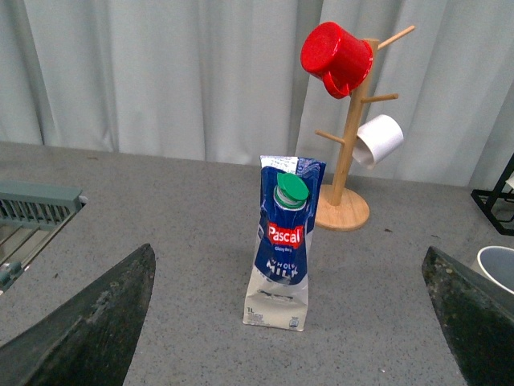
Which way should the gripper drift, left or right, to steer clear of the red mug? left
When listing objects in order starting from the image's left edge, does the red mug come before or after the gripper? after
